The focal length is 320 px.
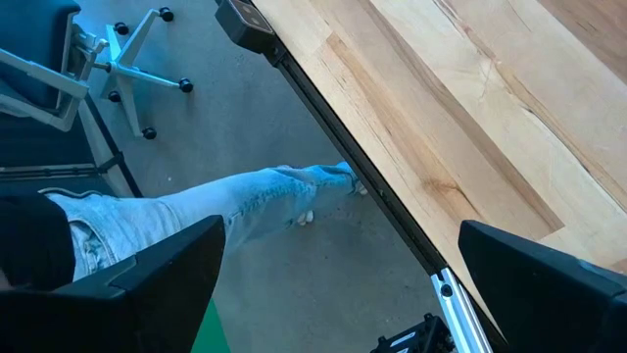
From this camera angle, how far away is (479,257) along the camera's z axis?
97 millimetres

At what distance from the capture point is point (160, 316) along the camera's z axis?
0.071m

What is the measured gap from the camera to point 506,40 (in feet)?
0.846

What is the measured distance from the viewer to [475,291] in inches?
11.25

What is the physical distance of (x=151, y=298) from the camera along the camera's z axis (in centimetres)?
6.7

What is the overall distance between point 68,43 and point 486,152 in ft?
5.324

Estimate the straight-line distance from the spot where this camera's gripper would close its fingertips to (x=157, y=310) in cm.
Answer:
6.2

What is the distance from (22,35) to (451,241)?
1.649 meters

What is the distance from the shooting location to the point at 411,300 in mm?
1144

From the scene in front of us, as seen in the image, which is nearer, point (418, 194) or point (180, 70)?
point (418, 194)

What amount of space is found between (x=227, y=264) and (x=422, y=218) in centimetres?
144.4

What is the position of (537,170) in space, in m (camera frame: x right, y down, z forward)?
(0.176, -0.006, 0.256)

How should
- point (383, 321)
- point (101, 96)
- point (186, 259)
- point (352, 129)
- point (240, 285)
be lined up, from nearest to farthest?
1. point (186, 259)
2. point (352, 129)
3. point (383, 321)
4. point (240, 285)
5. point (101, 96)

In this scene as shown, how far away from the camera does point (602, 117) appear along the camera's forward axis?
234 millimetres

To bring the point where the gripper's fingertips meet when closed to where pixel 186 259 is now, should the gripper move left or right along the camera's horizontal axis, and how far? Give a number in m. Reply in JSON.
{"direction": "left", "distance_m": 0.044}

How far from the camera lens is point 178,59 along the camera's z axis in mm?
1657

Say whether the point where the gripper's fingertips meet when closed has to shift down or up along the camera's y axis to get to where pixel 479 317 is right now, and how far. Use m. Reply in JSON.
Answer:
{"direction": "down", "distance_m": 0.108}

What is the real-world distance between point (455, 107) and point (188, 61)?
1.649m

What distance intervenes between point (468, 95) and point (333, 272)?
111.4 centimetres

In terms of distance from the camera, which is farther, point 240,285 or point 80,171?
point 80,171

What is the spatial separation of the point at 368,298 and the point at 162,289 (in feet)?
4.120

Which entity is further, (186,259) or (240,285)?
(240,285)

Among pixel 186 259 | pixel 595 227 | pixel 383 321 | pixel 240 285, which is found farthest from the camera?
pixel 240 285

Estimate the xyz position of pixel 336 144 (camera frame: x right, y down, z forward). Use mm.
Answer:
(18, -35, 341)

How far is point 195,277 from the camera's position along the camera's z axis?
0.281 ft

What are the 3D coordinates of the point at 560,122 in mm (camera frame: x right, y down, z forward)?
(188, -43, 245)

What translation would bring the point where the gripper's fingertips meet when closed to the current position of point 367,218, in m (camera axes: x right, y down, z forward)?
(0.172, 0.135, 1.094)
